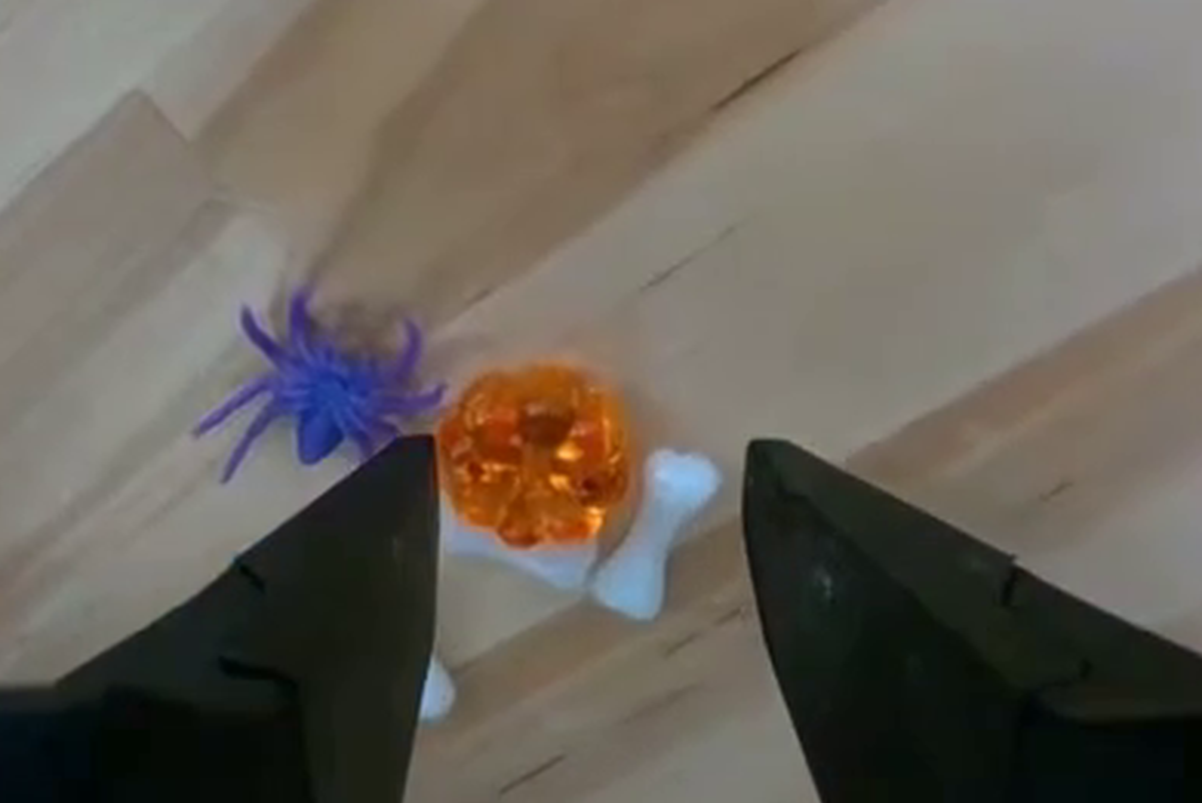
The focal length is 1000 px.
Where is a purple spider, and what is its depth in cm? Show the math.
Position in the image: (318, 389)
Edge pixels: (299, 290), (327, 454)
Apparent span = sqrt((327 - 299)**2 + (454 - 290)**2) = 166 px
True span ~ 2.2 cm
Depth = focal length * true span / apparent span = 1000 * 2.2 / 166 = 13.3 cm
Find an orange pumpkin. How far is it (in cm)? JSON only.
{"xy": [536, 453], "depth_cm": 12.2}
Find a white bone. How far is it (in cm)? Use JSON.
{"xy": [644, 539], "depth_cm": 13.5}
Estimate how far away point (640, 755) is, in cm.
15.5
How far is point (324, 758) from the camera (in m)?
0.062
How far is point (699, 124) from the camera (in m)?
0.109
